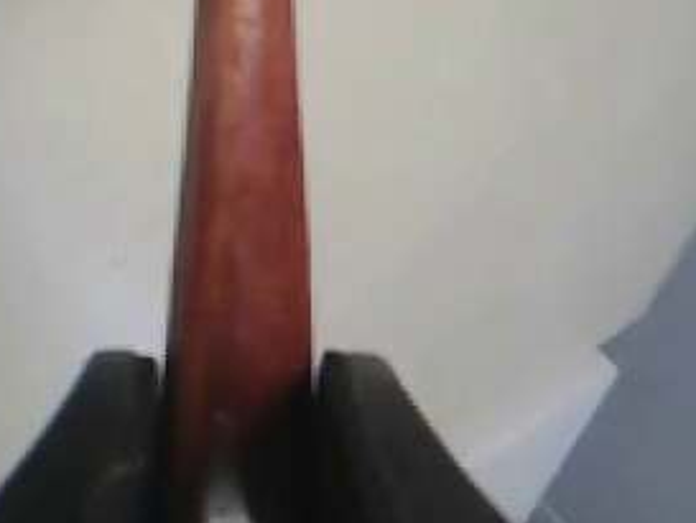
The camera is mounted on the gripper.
- Please report the distance between the lens and point [159, 243].
- The camera is 12.2 inches from point [159, 243].
- By what amount is point [358, 195] deeper than point [202, 440]?
- Roughly 10.2 inches farther from the camera.
- Depth of point [256, 164] from the viewer?
- Somewhere near 4.2 inches.
- How far back from the lens is point [258, 121]?
- About 4.2 inches.
